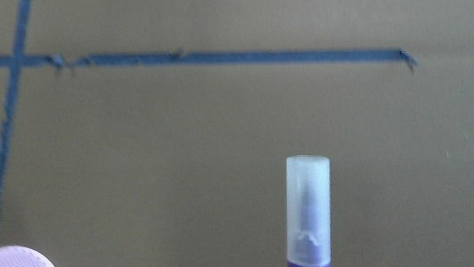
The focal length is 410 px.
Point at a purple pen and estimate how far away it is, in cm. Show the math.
Position in the image: (308, 219)
Edge pixels: (286, 223), (330, 223)
Apparent span = 330 - 286 = 44 px
Actual span: about 1.5 cm
Depth = focal length * actual span / apparent span = 410 * 1.5 / 44 = 14.0 cm
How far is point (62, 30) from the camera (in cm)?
34.1
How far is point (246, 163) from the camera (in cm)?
30.9
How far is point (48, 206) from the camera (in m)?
0.30
